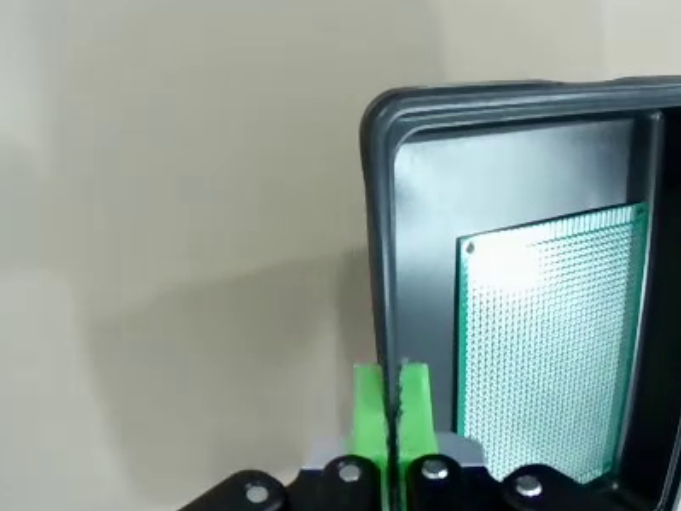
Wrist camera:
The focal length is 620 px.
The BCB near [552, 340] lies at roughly 0.181 m from the camera.
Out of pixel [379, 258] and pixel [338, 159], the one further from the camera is pixel [338, 159].
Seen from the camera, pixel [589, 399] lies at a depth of 0.195 m.
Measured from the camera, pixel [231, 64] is 0.201 m away.
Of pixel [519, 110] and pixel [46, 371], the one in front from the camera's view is pixel [519, 110].
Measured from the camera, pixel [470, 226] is 0.157 m away.
